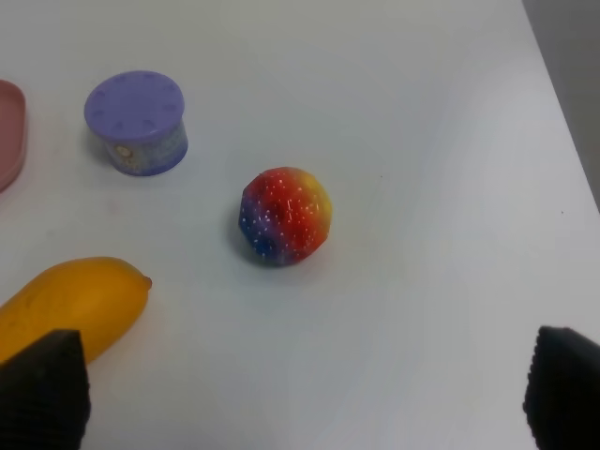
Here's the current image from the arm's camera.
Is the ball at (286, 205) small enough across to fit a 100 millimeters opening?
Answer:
yes
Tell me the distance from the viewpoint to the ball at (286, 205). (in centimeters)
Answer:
The camera is separated from the ball at (286, 205) by 38.1 centimeters.
